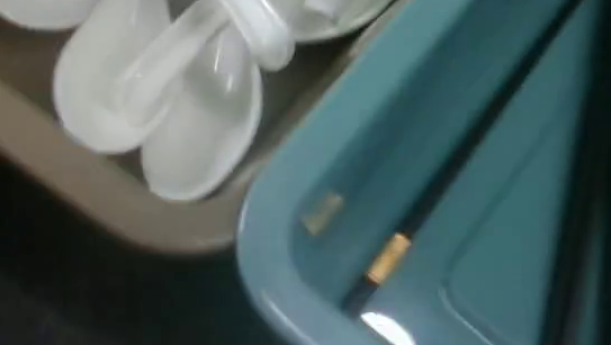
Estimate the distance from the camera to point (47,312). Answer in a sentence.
The picture puts point (47,312) at a depth of 14.3 in.

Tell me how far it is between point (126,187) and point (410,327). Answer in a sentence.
Between point (126,187) and point (410,327), the distance is 5.1 in.

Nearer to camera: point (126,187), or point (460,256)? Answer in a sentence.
Comparing point (126,187) and point (460,256), the smaller distance from the camera belongs to point (126,187).

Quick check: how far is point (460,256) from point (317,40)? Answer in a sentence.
Measured point to point, point (460,256) and point (317,40) are 3.8 in apart.

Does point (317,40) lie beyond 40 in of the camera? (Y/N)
N.

